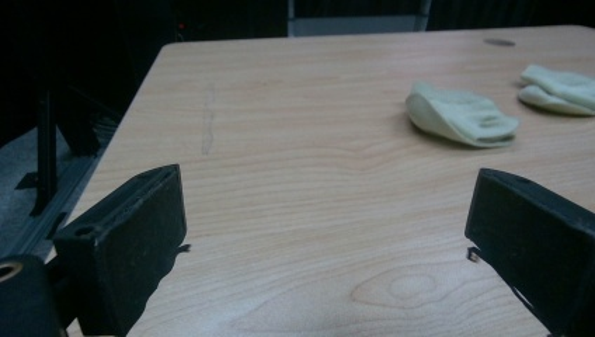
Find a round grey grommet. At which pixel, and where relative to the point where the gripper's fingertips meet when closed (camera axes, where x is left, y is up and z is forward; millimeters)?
[500,42], offset (-342, 226, 411)

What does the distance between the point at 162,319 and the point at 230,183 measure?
0.323 ft

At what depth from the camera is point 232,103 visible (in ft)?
1.051

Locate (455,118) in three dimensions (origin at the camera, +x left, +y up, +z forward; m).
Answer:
(-0.138, 0.044, 0.266)

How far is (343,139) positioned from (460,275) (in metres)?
0.141

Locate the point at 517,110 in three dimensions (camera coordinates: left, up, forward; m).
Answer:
(-0.225, 0.060, 0.310)

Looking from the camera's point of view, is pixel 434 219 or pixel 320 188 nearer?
pixel 434 219

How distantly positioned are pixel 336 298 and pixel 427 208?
3.51 inches

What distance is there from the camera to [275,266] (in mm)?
161

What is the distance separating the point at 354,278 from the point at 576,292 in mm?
103

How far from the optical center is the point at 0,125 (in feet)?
3.861

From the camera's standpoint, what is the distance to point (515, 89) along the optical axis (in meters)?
0.355

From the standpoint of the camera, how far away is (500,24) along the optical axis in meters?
1.797

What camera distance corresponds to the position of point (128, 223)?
0.064 m

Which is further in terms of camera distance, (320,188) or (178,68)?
(178,68)

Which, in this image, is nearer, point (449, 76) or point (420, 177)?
point (420, 177)

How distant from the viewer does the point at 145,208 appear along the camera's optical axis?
7.0 cm

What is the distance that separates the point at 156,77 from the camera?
1.244 ft
